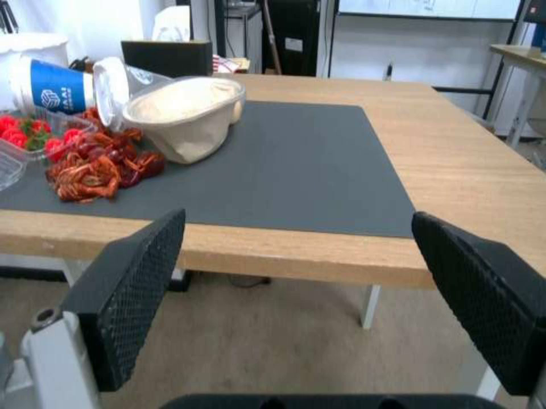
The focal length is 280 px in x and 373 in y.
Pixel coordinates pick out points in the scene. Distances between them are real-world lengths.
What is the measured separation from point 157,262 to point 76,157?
14.17 inches

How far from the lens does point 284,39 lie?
265.0 cm

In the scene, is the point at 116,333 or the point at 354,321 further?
the point at 354,321

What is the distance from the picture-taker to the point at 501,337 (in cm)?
7.7

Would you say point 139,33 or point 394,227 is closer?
point 394,227

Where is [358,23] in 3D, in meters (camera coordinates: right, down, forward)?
(0.786, -1.316, 2.635)

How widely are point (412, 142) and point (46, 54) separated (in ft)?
2.340

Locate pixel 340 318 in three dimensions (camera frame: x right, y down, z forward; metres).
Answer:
(0.267, 0.351, 1.156)

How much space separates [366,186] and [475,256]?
0.277 m

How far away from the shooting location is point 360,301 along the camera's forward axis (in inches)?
47.96

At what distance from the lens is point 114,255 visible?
8.2 centimetres

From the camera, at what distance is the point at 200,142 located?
389mm

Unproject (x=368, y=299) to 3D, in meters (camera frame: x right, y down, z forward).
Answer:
(0.349, 0.264, 1.053)

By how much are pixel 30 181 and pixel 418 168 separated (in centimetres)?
53.1

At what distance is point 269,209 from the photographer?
32.3 centimetres

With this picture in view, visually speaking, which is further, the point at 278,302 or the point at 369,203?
the point at 278,302

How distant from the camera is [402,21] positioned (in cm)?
261.0

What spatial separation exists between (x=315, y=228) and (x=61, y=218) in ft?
0.932

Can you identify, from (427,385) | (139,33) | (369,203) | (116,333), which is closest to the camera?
(116,333)

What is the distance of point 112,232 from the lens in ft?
0.956

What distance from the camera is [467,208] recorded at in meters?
0.323

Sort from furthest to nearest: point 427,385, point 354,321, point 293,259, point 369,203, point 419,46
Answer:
1. point 419,46
2. point 354,321
3. point 427,385
4. point 369,203
5. point 293,259

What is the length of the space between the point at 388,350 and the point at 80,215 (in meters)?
1.065
